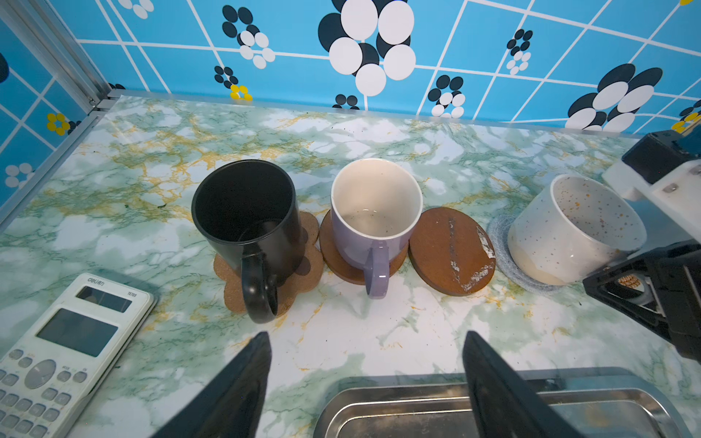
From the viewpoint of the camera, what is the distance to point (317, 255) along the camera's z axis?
0.939 ft

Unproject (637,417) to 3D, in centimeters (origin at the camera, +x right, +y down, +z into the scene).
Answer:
(26.3, 19.6, 23.8)

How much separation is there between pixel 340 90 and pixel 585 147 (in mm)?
474

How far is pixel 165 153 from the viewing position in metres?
0.349

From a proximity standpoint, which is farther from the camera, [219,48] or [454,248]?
[219,48]

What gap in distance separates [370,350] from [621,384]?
25.2 centimetres

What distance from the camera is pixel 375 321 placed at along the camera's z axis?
261 mm

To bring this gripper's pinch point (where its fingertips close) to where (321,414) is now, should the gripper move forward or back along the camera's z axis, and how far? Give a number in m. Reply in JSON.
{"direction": "forward", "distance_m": 0.120}

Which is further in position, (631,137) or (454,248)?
(631,137)

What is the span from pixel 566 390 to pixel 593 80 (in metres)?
0.499

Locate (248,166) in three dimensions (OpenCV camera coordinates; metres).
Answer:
(-0.108, -0.032, 0.225)

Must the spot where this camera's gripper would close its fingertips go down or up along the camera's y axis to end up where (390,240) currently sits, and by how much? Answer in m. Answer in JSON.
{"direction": "up", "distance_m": 0.021}

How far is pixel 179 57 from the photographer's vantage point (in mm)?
404

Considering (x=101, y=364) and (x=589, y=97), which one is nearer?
(x=101, y=364)

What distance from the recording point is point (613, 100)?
49.0 centimetres

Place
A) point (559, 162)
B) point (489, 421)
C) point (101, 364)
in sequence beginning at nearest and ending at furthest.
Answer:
point (489, 421)
point (101, 364)
point (559, 162)

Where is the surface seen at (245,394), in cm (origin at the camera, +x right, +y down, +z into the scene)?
(-3.9, 5.7, 7.8)

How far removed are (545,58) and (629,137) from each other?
0.877 feet

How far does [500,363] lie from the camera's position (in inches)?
2.96

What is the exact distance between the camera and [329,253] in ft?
0.936

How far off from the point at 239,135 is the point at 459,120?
395mm

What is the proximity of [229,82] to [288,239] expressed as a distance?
0.367 meters

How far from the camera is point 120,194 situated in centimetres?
30.7

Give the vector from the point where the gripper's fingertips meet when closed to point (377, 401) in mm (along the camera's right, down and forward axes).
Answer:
(11, 112, 121)

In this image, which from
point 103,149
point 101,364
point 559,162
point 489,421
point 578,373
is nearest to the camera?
point 489,421

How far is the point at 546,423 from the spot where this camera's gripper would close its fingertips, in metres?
0.056

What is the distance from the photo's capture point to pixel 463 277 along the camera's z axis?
0.286 meters
